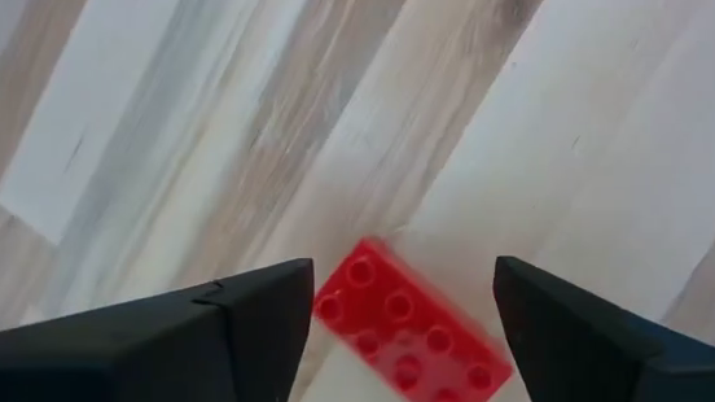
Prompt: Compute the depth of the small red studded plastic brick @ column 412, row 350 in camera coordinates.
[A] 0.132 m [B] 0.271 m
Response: [A]

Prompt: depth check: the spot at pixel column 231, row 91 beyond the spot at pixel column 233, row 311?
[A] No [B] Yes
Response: [B]

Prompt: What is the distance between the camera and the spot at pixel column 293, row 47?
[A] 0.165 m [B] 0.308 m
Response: [A]

